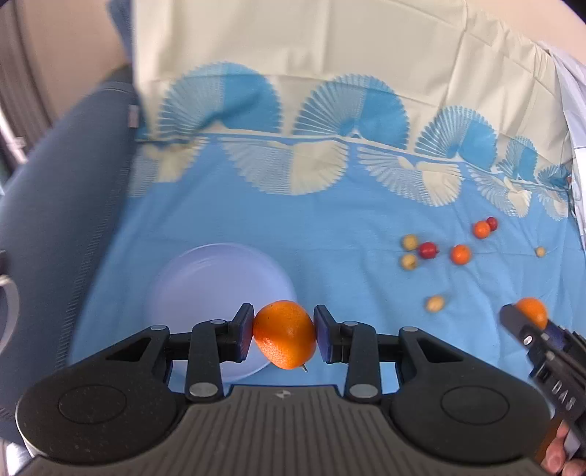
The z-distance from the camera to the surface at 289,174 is 0.489 meters.
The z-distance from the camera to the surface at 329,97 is 0.487 meters.
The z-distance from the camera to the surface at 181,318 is 0.332 meters.
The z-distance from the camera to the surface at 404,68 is 0.445 meters.
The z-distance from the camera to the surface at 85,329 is 0.295 meters.
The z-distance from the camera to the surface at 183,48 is 0.390 meters.
